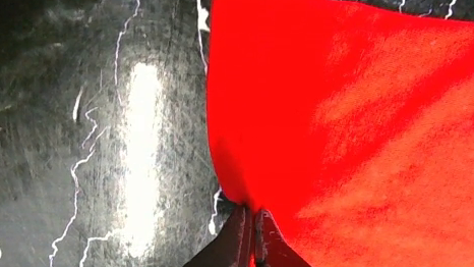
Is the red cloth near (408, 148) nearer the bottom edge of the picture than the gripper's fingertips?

No

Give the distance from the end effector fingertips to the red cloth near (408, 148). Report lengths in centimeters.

About 6.2 cm

